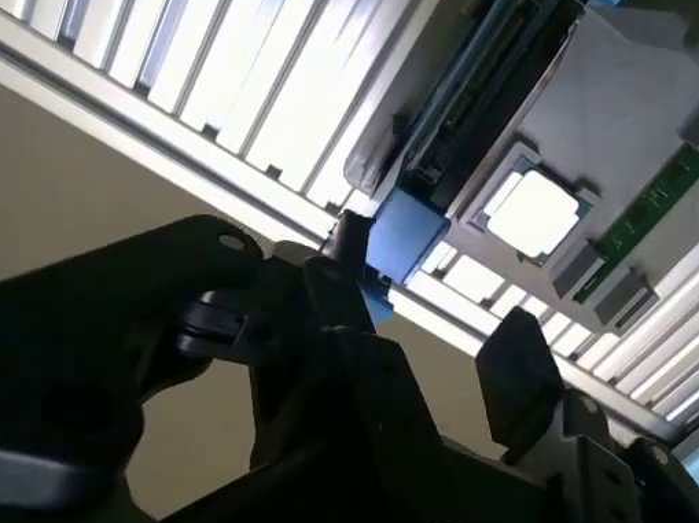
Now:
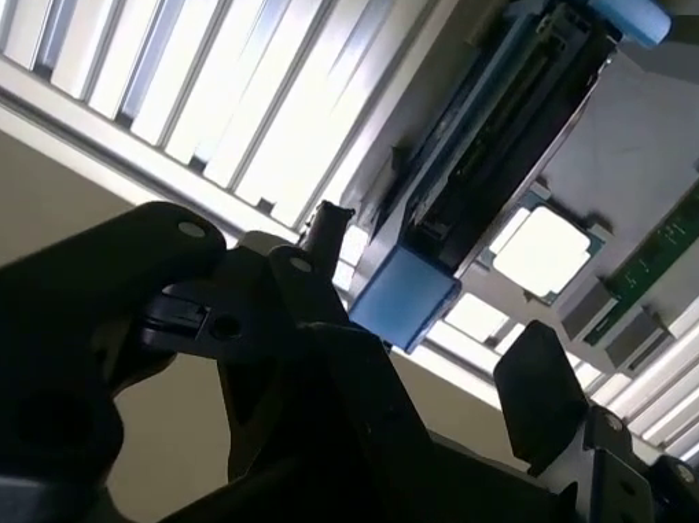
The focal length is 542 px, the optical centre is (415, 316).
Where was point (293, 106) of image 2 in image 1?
[299, 75]
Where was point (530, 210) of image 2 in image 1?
[522, 174]
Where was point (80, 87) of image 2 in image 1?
[100, 57]
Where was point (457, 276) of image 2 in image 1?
[448, 217]
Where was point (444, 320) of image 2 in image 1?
[442, 280]
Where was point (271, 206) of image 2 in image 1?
[279, 172]
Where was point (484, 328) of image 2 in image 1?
[480, 290]
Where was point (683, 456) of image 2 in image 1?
[668, 416]
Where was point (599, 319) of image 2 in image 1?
[587, 278]
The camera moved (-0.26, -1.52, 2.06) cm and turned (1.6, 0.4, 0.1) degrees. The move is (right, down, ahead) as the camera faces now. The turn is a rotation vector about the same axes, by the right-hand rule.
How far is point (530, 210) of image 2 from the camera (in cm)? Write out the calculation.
In image 1: (522, 174)
Lens distortion: small
With the camera's turn undone = (522, 174) rotated by (-1.6, -0.4, -0.1) degrees = (517, 190)
Shift in y = 190 - 210 = -20 px
Pixels from centre = 190 - 316 = -126 px
Depth = (focal length * move down - pixels from centre * move ahead) / shift = (542 * (-1.52) - (-126) * 2.06) / (-20) = (-823.84 - (-259.56)) / (-20) = -564.28 / (-20) = 28.2 cm
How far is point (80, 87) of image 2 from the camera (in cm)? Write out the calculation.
In image 1: (100, 57)
Lens distortion: small
With the camera's turn undone = (100, 57) rotated by (-1.6, -0.4, -0.1) degrees = (99, 75)
Shift in x = 99 - 80 = 19 px
Pixels from centre = 99 - 415 = -316 px
Depth = (focal length * move right - pixels from centre * move ahead) / shift = (542 * (-0.26) - (-316) * 2.06) / 19 = (-140.92 - (-650.96)) / 19 = 510.04 / 19 = 26.8 cm
